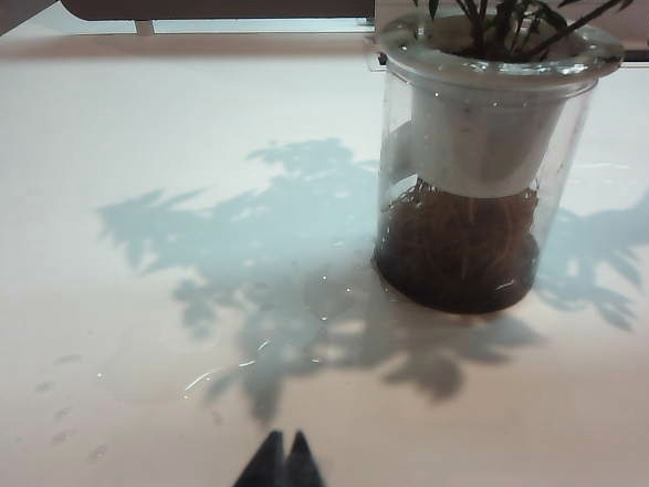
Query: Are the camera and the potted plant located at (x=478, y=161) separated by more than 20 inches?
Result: No.
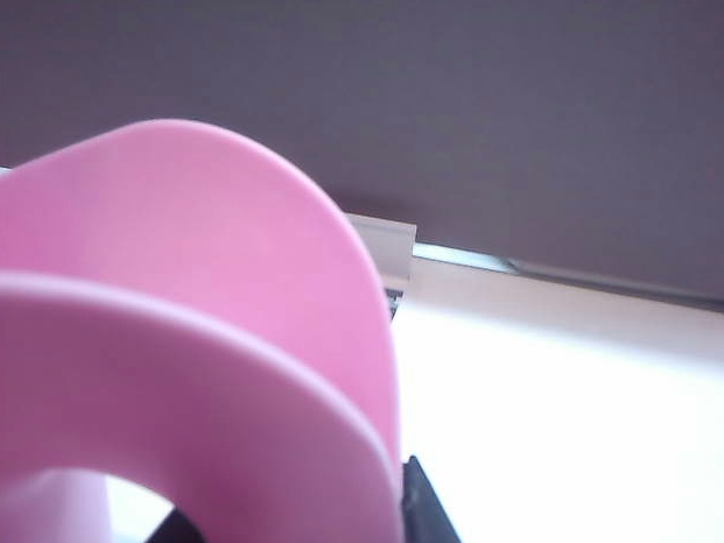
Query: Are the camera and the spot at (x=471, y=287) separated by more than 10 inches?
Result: Yes.
